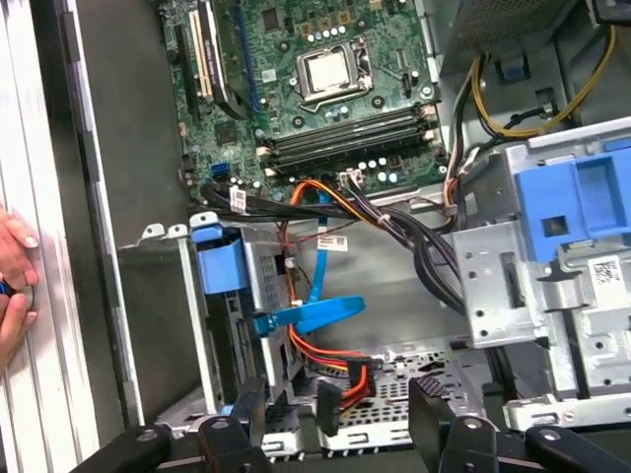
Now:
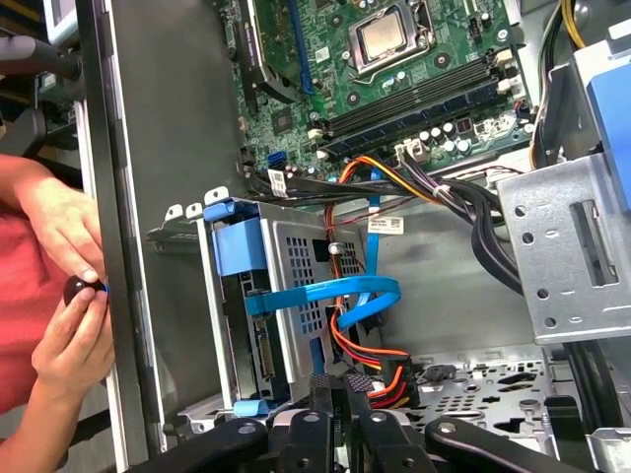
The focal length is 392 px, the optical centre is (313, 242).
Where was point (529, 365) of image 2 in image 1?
[436, 354]
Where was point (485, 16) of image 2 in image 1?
[415, 74]
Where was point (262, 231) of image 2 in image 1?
[246, 254]
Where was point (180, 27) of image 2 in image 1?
[128, 26]
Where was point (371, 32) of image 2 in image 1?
[317, 65]
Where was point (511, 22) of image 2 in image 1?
[432, 80]
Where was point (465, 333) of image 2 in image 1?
[386, 331]
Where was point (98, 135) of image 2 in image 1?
[62, 145]
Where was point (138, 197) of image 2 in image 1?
[110, 213]
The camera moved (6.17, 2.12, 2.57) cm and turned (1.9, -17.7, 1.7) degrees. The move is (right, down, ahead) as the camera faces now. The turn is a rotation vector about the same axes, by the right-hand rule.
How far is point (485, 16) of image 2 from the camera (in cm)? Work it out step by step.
Match in image 1: (415, 74)
Lens distortion: small
Without the rotation = (415, 74) rotated by (-1.9, 17.7, -1.7) degrees = (552, 62)
Shift in x = 552 - 485 = 67 px
Pixels from centre = 552 - 313 = 239 px
Depth = (focal length * move right - pixels from centre * move ahead) / shift = (392 * 6.17 - 239 * 2.57) / 67 = (2418.64 - 614.23) / 67 = 1804.41 / 67 = 26.9 cm
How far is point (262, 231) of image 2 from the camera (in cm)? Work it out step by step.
Match in image 1: (246, 254)
Lens distortion: small
Without the rotation = (246, 254) rotated by (-1.9, 17.7, -1.7) degrees = (369, 267)
Shift in x = 369 - 262 = 107 px
Pixels from centre = 369 - 313 = 56 px
Depth = (focal length * move right - pixels from centre * move ahead) / shift = (392 * 6.17 - 56 * 2.57) / 107 = (2418.64 - 143.92) / 107 = 2274.72 / 107 = 21.3 cm
